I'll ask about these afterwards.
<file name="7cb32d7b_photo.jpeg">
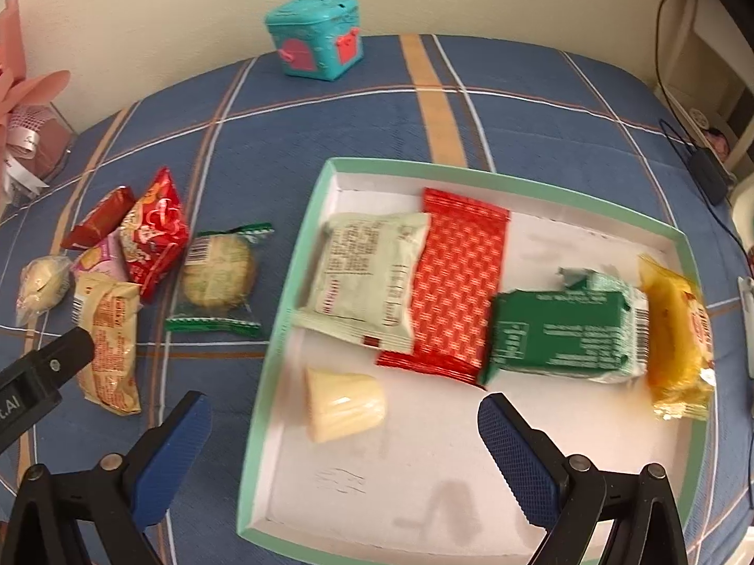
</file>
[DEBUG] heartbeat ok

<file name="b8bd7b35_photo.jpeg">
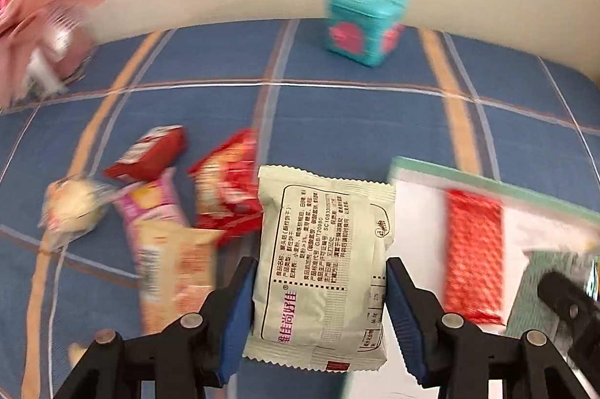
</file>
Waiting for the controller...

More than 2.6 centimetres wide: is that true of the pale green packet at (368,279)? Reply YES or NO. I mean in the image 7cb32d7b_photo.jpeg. YES
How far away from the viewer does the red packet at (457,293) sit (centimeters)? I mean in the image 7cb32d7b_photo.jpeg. It's roughly 16.9 centimetres from the lens.
